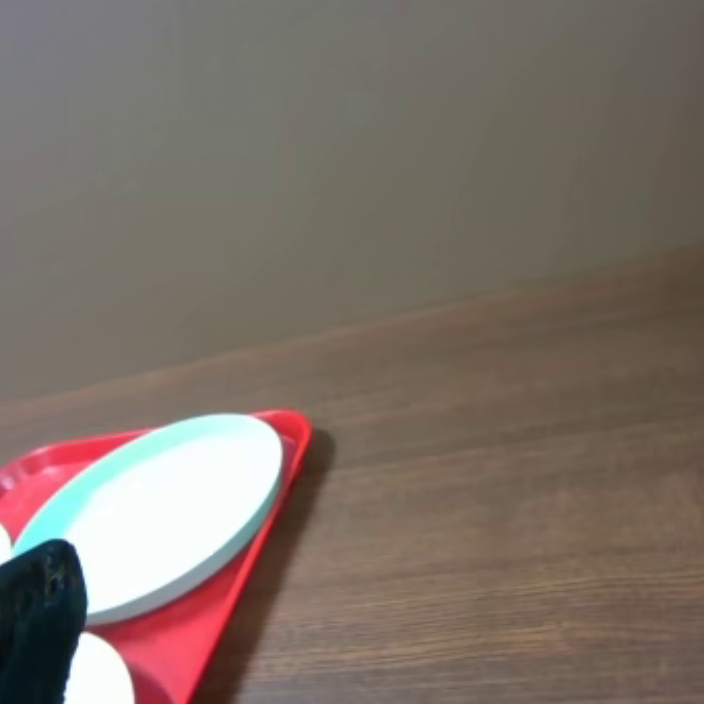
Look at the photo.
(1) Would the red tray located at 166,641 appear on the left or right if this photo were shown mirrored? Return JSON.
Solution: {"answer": "right"}
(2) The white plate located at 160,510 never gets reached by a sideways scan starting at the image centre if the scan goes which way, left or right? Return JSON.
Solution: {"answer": "right"}
